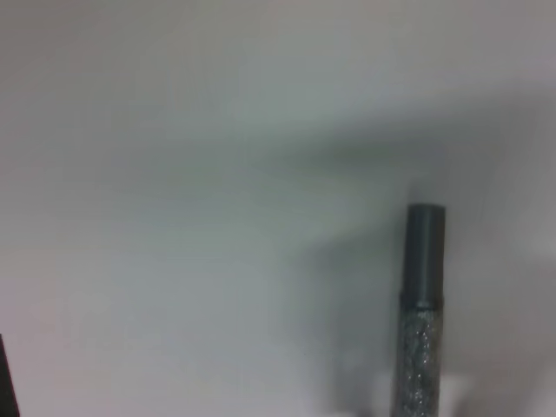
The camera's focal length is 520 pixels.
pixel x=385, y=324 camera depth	17.9cm
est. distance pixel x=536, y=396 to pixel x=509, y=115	9.3cm
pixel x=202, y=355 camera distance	18.7cm
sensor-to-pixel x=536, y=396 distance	17.6cm
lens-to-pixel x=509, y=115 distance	16.9cm
